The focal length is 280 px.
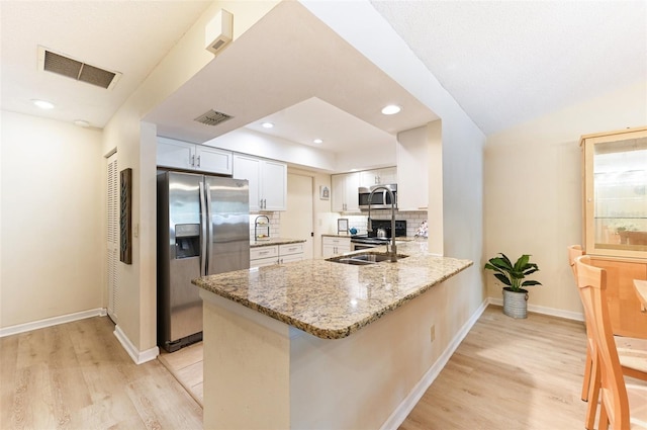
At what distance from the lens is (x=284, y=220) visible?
4.83 metres

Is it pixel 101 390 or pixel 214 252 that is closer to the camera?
pixel 101 390

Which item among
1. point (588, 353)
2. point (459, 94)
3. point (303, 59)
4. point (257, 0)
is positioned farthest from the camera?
point (459, 94)

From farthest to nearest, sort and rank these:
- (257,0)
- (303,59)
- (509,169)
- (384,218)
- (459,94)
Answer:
(384,218)
(509,169)
(459,94)
(303,59)
(257,0)

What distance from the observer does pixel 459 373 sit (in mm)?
2193

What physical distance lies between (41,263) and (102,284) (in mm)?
662

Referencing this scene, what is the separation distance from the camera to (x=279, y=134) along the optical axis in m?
3.99

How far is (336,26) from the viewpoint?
126 cm

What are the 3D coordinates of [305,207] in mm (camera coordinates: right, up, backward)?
(-338, 135, -5266)

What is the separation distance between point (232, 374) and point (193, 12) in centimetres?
200

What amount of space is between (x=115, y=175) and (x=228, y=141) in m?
1.31

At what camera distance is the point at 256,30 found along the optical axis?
50.1 inches

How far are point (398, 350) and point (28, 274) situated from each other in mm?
4056

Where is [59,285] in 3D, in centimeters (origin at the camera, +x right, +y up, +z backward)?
(-317, -85, -331)

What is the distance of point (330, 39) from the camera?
4.33 feet

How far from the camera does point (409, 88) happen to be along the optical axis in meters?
1.88

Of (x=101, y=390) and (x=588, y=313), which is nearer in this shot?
(x=588, y=313)

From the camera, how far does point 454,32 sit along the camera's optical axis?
5.77ft

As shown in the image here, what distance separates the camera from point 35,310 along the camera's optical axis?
3146 mm

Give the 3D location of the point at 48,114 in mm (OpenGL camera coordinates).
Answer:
(-3079, 1119, -3084)

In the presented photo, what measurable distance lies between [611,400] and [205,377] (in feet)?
6.41

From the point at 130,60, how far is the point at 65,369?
2.55 meters
